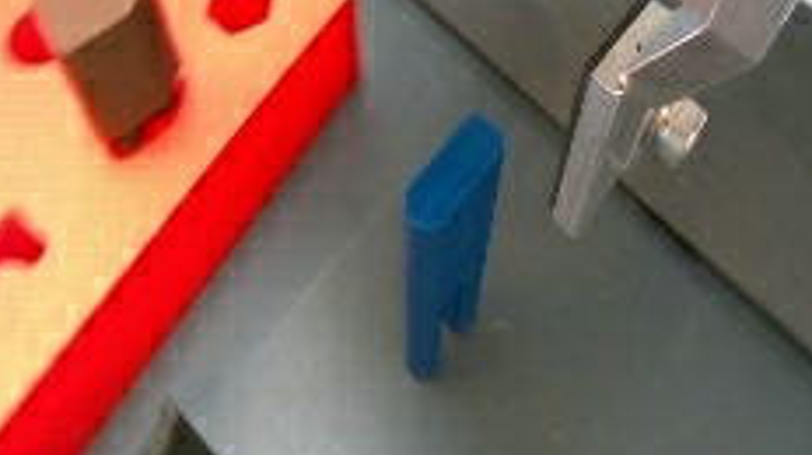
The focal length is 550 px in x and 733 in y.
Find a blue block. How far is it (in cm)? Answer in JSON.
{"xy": [449, 208], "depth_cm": 16.9}
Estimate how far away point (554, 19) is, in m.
0.301
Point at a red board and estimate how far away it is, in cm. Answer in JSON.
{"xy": [131, 243], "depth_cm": 21.7}
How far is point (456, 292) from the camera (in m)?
0.233
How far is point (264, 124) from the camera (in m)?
0.260
